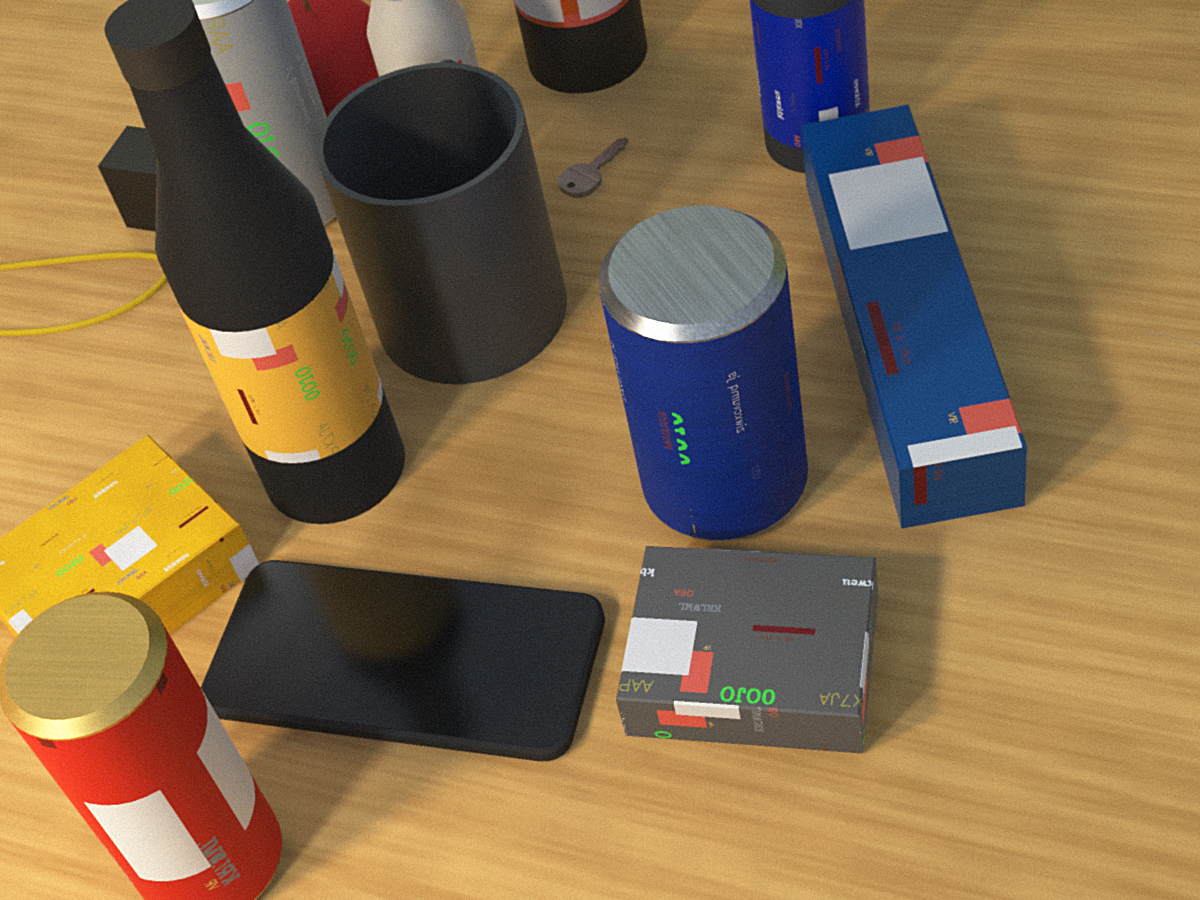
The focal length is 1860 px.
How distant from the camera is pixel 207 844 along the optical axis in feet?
2.011

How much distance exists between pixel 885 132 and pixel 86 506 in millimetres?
368

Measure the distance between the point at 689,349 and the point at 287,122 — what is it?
10.78 inches

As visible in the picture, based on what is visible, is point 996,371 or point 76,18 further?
point 76,18

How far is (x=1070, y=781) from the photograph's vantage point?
2.084 ft

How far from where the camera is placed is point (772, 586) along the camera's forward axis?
2.209 feet

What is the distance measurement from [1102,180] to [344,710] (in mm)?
400

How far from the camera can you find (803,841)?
0.636 meters

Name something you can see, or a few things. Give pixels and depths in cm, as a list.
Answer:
- box (750, 649): 65.8 cm
- mug (454, 249): 73.6 cm

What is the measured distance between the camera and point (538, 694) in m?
0.680

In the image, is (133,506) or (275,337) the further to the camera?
(133,506)

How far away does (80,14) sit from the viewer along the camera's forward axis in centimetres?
101.2

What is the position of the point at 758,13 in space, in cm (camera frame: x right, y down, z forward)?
(6.7, -18.5, 79.1)

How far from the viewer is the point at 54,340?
0.851m

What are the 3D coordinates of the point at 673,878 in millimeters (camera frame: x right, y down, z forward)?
(25, 146, 635)

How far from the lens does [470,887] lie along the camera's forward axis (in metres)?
0.644

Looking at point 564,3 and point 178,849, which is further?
point 564,3

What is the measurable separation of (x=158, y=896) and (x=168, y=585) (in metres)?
0.132
